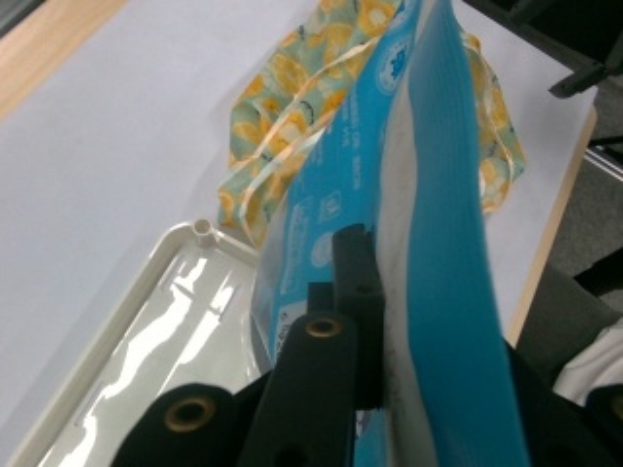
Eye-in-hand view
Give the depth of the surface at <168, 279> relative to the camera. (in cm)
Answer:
about 36.6 cm
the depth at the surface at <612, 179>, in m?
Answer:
about 1.547 m
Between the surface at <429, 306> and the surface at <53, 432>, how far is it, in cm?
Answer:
about 34.6 cm
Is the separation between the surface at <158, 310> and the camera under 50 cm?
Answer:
yes
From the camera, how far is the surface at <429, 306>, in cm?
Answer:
about 7.2 cm
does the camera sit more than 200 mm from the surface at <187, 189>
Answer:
yes
